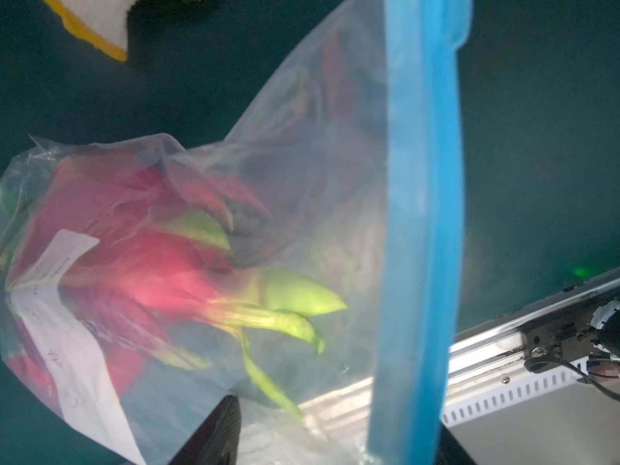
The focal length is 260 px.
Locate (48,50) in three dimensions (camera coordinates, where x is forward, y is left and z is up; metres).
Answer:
(0.206, 0.193, 0.126)

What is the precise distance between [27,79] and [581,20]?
42.4 centimetres

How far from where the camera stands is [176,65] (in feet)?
0.69

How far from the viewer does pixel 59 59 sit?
20.7 cm

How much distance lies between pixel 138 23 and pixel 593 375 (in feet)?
1.91

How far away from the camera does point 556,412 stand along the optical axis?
334 millimetres

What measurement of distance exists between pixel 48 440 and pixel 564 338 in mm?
663

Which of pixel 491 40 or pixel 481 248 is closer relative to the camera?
pixel 491 40

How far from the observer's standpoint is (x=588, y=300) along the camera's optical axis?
275 millimetres

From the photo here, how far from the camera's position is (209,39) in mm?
204

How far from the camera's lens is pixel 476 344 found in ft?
0.95

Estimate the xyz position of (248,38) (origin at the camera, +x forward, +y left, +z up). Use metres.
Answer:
(0.203, 0.045, 0.135)

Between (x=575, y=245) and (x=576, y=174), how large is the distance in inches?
2.82

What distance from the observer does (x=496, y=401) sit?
1.057 feet

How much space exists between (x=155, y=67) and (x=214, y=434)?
238mm

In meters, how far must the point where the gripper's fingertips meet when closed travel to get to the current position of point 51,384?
0.19

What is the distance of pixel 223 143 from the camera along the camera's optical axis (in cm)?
22.5

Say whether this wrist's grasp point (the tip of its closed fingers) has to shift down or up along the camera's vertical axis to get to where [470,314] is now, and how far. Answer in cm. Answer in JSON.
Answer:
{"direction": "down", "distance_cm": 3.2}

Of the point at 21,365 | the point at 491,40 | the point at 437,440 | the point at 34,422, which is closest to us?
the point at 437,440

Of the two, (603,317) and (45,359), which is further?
(603,317)

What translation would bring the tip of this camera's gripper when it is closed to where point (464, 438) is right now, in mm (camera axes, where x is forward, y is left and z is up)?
(257, -218, -220)

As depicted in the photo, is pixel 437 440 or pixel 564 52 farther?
pixel 564 52

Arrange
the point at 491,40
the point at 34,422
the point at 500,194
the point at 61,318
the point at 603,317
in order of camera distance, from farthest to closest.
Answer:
the point at 34,422 > the point at 603,317 > the point at 500,194 > the point at 491,40 > the point at 61,318

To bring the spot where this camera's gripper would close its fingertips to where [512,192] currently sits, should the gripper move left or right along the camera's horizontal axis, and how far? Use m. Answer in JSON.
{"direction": "right", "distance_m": 0.189}

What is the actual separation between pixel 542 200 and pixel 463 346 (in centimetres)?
16.7

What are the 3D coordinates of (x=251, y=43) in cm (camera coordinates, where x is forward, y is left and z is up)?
(20.4, 4.4, 13.2)

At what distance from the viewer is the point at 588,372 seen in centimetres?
30.5
